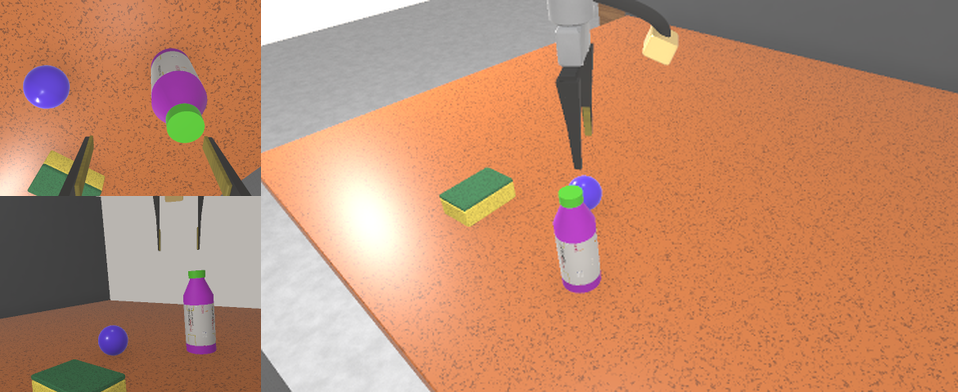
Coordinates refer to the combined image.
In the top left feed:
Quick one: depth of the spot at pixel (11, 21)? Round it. 31 centimeters
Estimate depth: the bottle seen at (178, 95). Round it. 20 centimeters
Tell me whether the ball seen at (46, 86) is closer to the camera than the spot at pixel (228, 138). Yep
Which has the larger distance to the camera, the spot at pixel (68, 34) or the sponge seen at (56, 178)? The sponge seen at (56, 178)
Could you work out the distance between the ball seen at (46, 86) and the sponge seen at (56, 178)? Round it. 16 centimeters
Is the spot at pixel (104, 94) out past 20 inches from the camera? Nope
